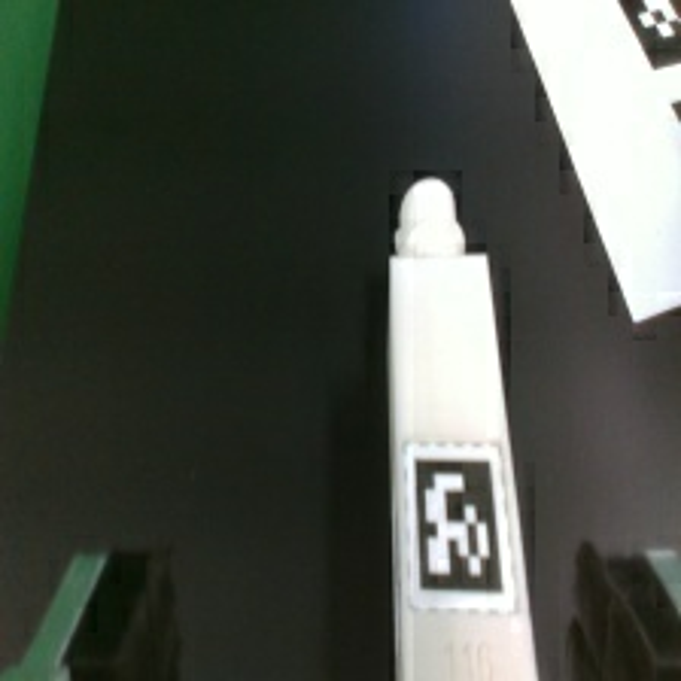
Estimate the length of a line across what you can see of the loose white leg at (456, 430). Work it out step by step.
Actual span ≈ 3.1 cm
Opposite edges: (391, 434), (506, 428)
Span in pixels = sqrt((506 - 391)^2 + (434 - 428)^2) = 115 px
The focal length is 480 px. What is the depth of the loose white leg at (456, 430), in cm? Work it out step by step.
Depth = focal length * actual span / span in pixels = 480 * 3.1 / 115 = 12.9 cm
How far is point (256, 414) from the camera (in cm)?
17.0
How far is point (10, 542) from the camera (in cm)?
15.7
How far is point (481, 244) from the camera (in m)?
0.192
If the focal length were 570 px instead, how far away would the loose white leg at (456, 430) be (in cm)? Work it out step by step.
Depth = focal length * actual span / span in pixels = 570 * 3.1 / 115 = 15.4 cm
